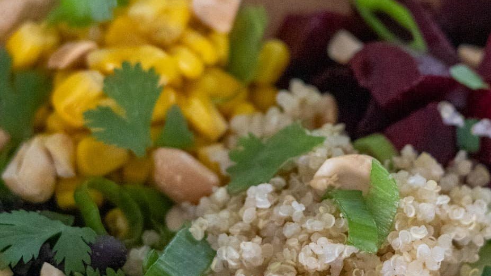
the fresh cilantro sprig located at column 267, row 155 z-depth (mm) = 273
